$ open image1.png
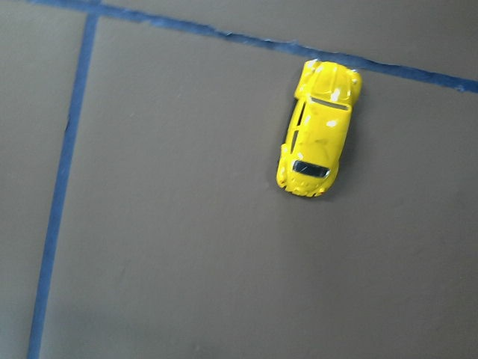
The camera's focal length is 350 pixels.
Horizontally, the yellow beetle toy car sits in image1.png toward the right.
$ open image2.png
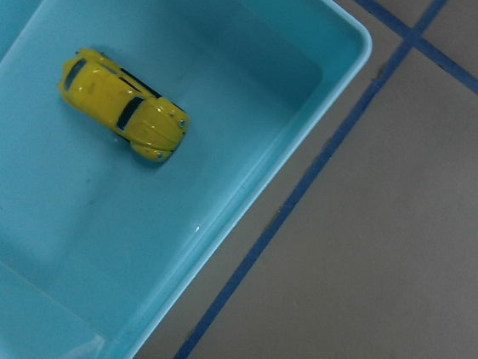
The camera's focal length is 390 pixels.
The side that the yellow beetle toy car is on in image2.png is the left.
